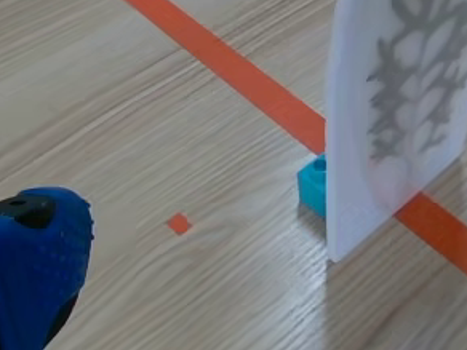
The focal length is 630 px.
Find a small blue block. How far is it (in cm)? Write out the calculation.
Pixel: (312, 186)
Edge pixels: (311, 160), (311, 211)
Size in pixels = 211 - 160 = 51 px
True size ≈ 2.4 cm
Depth = focal length * true size / size in pixels = 630 * 2.4 / 51 = 29.6 cm
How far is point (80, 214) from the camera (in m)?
0.111
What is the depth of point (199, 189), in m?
0.300
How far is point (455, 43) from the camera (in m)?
0.235
